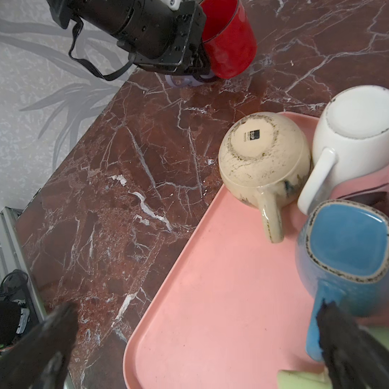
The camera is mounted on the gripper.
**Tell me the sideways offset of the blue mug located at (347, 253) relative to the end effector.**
right: 0.102 m

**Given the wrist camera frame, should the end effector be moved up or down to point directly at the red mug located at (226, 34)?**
up

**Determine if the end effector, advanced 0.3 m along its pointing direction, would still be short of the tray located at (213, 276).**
nope

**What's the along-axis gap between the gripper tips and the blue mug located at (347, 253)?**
approximately 0.058 m

